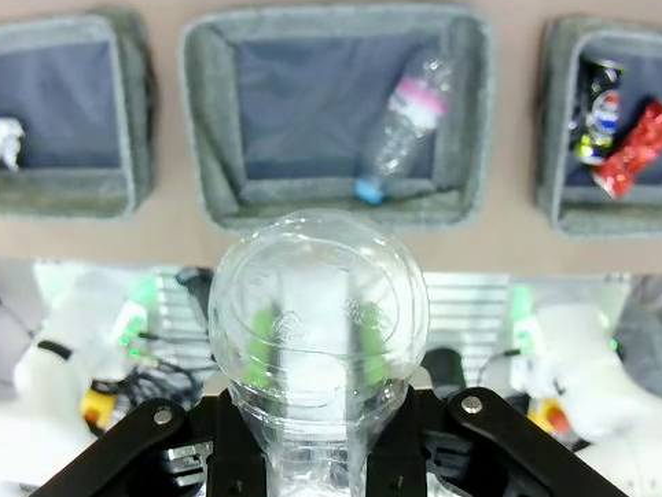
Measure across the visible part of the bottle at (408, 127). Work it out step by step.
Real span ≈ 4.8 cm
Edge pixels: (384, 115), (427, 137)
Span in the image = √((427 − 384)² + (137 − 115)²) = 48 px
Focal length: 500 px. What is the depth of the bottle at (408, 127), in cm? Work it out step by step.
Depth = focal length × real span ÷ span in the image = 500 × 4.8 ÷ 48 = 50.0 cm
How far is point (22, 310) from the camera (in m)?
1.866
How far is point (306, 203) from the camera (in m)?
0.561
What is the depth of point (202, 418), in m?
0.103
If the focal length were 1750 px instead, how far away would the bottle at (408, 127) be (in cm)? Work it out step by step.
Depth = focal length × real span ÷ span in the image = 1750 × 4.8 ÷ 48 = 175.0 cm
